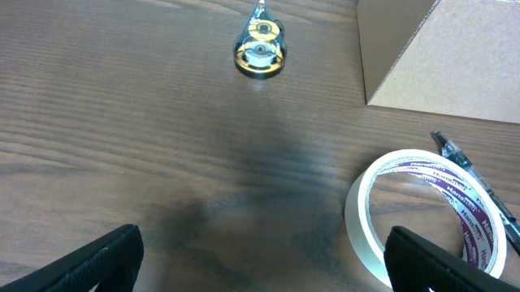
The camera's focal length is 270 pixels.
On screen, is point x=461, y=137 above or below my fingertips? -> above
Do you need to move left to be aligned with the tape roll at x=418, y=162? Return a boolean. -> false
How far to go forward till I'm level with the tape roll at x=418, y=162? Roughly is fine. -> 9 centimetres
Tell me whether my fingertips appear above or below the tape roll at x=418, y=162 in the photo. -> below
